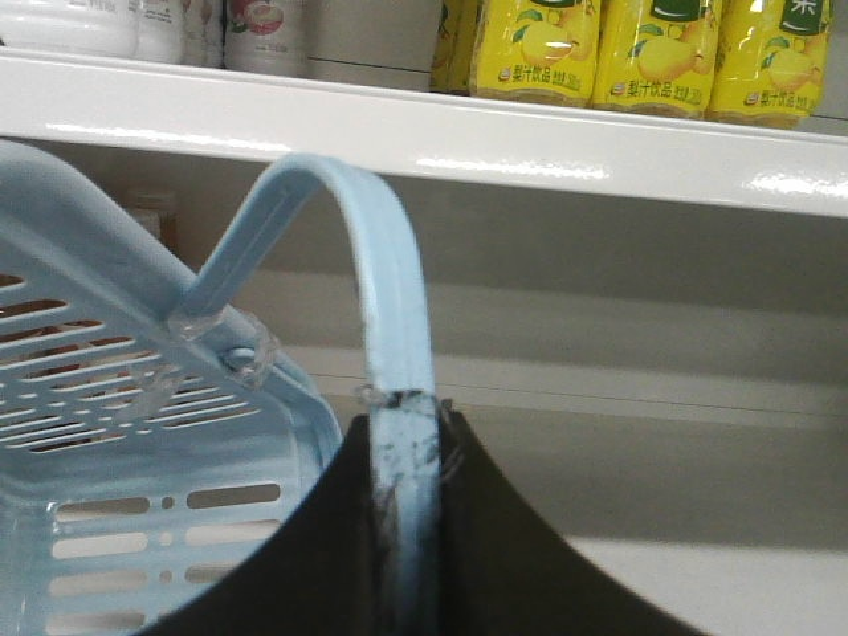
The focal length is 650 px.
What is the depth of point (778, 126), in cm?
33.7
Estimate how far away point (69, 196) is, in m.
0.13
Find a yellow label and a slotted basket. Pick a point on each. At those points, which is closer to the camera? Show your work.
Yellow label: at (660, 43), depth ≈ 32.4 cm
Slotted basket: at (163, 431), depth ≈ 27.7 cm
Depths: 27.7 < 32.4
Closer: slotted basket
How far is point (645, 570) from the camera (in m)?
0.46
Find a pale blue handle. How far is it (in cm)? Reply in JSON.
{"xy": [404, 433], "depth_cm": 8.4}
